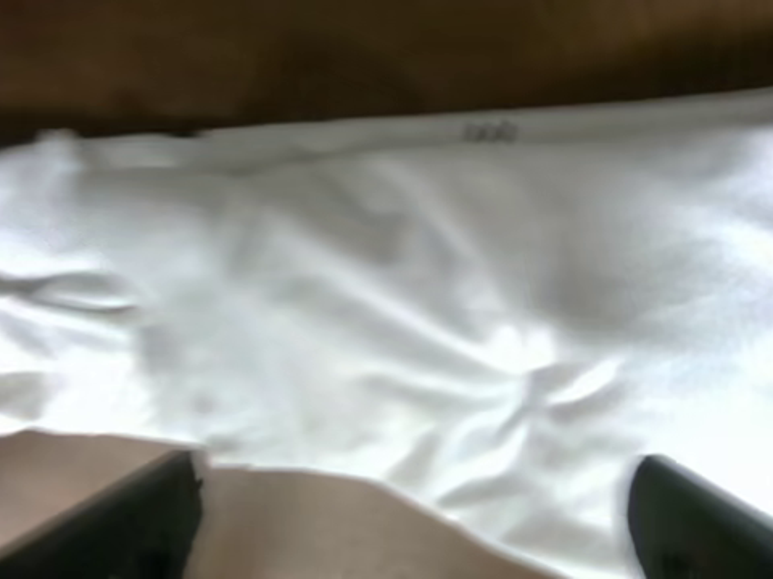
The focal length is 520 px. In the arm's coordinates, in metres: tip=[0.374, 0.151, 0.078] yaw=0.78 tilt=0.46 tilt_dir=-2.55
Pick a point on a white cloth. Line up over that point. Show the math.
White cloth: at (453, 306)
Going straight down, the gripper lands at: (529, 320)
Offset right in the image ≈ -0.026 m
Offset up in the image ≈ 0.001 m
Image right, in the arm's axes = (cos(yaw), sin(yaw)) = (cos(0.78), sin(0.78)) = (0.711, 0.703)
Image up, in the arm's axes = (-sin(yaw), cos(yaw)) = (-0.703, 0.711)
Move = offset right × image right + offset up × image up = -0.026 × (0.711, 0.703) + 0.001 × (-0.703, 0.711) = (-0.019, -0.018) m
Goal = tip + move = (0.374, 0.151) + (-0.019, -0.018) = (0.355, 0.133) m
Distance to move = √((-0.019)² + (-0.018)²) = 0.026 m
Lined up to begin with (within 0.02 m)? 0.026 ≥ 0.02, so no
